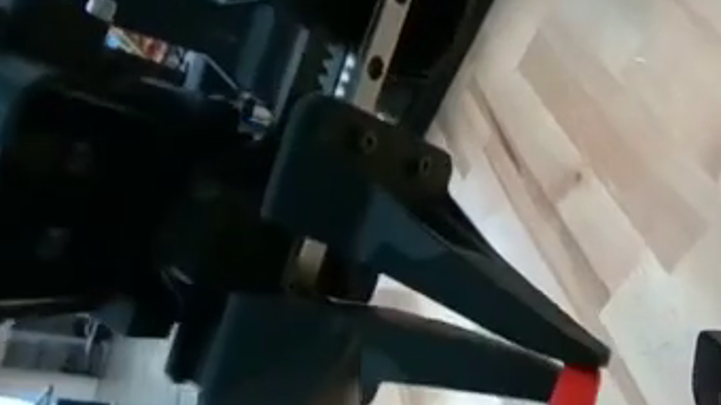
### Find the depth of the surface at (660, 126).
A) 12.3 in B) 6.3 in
A

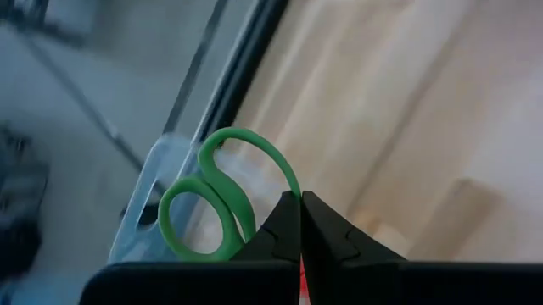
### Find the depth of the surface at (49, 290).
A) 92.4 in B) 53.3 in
A

